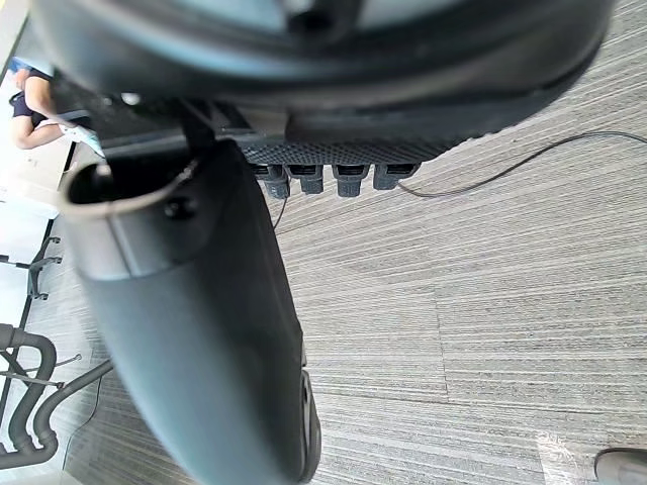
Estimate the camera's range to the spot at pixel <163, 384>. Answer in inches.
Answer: 2.1 inches.
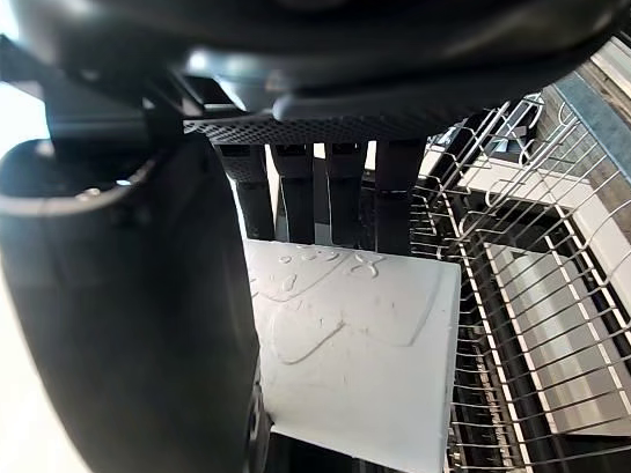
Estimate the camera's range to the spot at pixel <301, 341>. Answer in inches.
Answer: 4.1 inches.
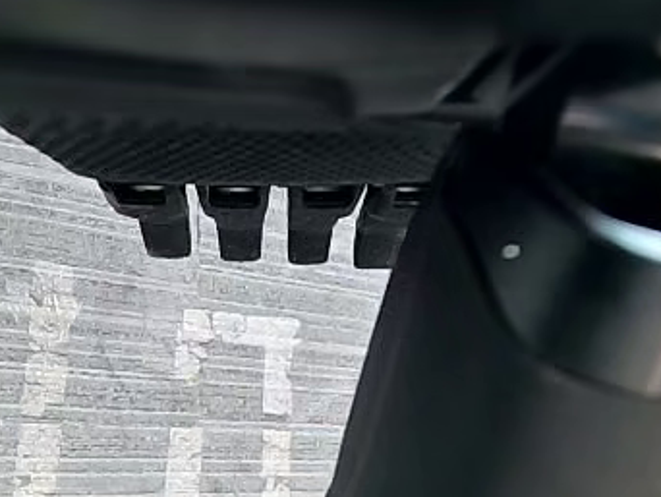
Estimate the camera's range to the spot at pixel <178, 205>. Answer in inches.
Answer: 4.6 inches.
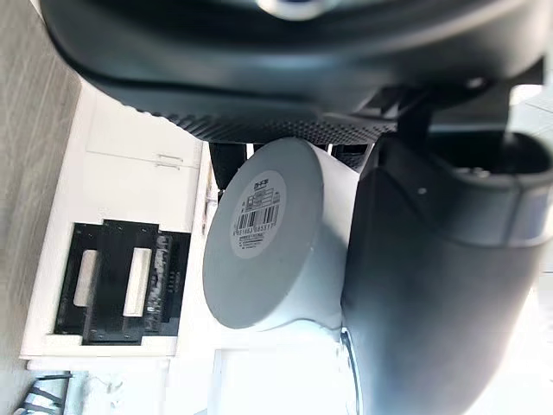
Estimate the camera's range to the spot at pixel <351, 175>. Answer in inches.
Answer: 3.1 inches.
